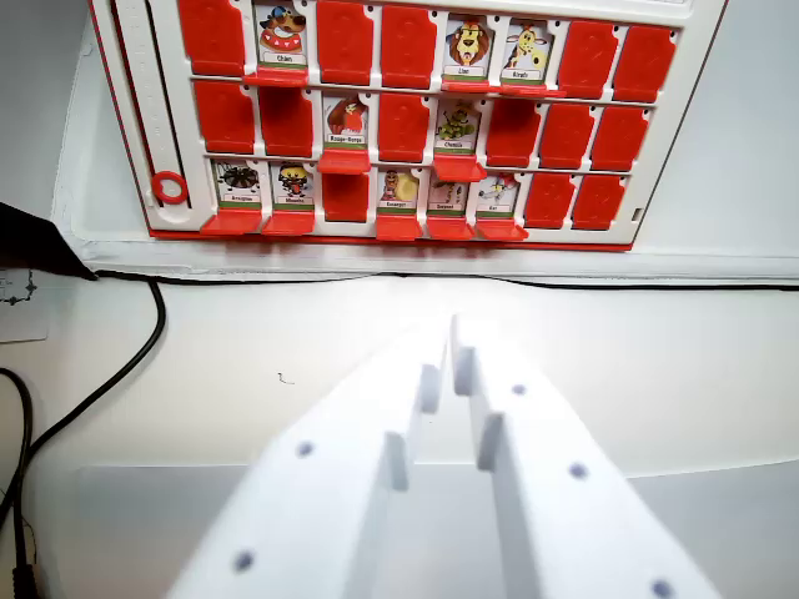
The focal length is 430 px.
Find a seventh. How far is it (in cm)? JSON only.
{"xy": [587, 56], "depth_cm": 22.7}
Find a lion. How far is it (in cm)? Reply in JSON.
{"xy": [467, 44], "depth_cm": 22.6}
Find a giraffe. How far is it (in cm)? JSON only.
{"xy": [526, 50], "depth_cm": 22.9}
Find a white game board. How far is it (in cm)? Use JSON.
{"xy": [651, 179], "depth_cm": 26.6}
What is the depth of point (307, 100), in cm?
23.0
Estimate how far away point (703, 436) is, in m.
0.29
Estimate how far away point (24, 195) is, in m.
0.25
